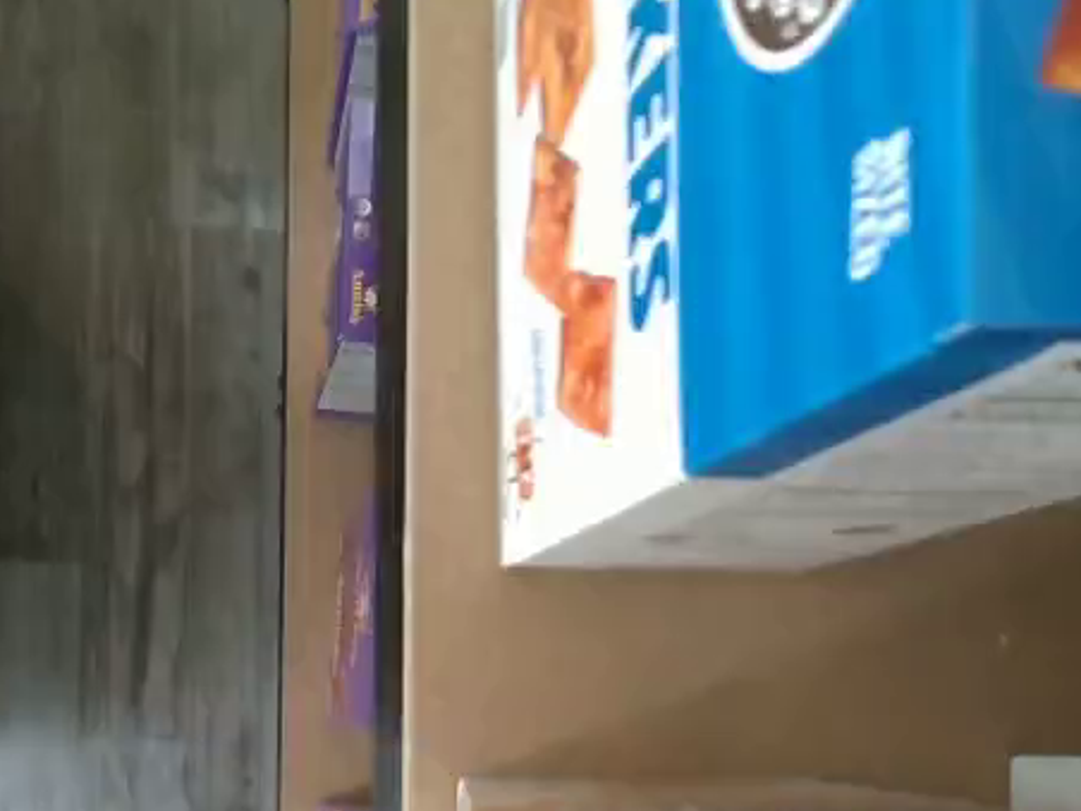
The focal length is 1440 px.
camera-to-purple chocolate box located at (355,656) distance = 83.2 cm
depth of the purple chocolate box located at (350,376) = 88.0 cm
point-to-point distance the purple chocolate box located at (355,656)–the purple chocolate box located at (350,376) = 17.6 cm
